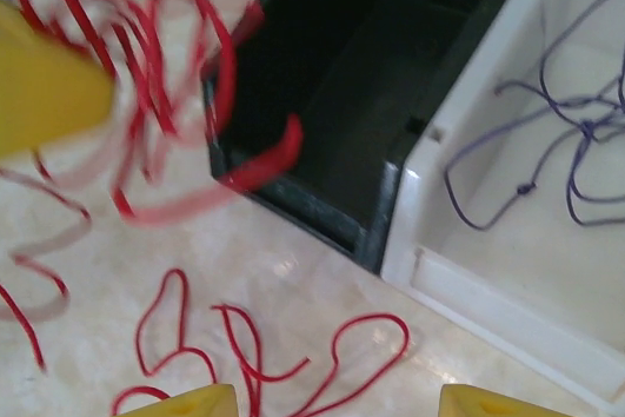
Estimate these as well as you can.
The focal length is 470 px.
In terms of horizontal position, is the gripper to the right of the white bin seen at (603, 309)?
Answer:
no
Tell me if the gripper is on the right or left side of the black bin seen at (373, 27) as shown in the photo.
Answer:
left
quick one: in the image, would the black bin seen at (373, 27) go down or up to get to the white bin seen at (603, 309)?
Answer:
down
